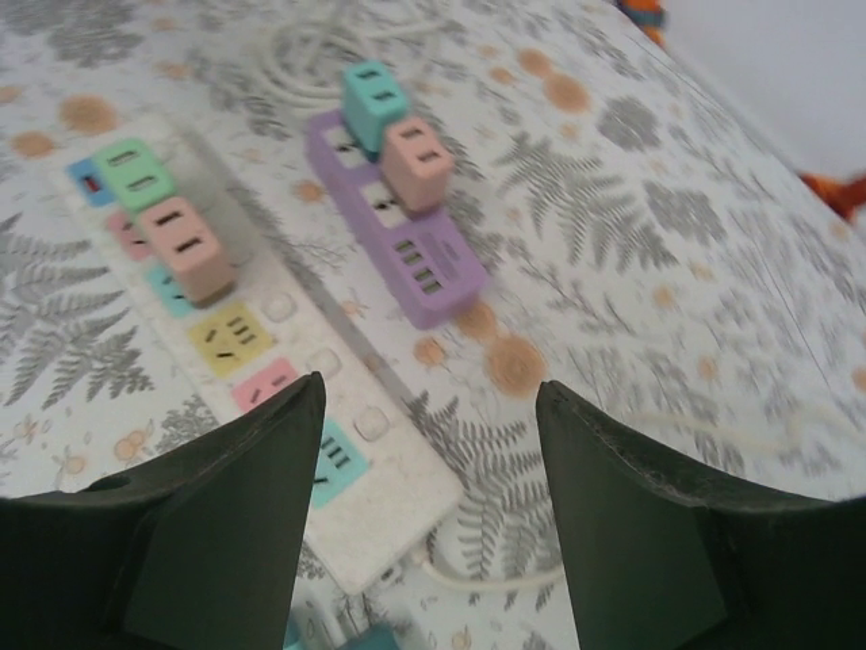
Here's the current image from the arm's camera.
Relative to the white power strip, which way is the teal block-shaped plastic plug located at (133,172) in the photo: right or left?
Answer: left
In image coordinates, must the white power strip move up or down to reach the teal block-shaped plastic plug?
Answer: up
Is the teal block-shaped plastic plug too wide for a 2 inches grip?
Answer: Nope
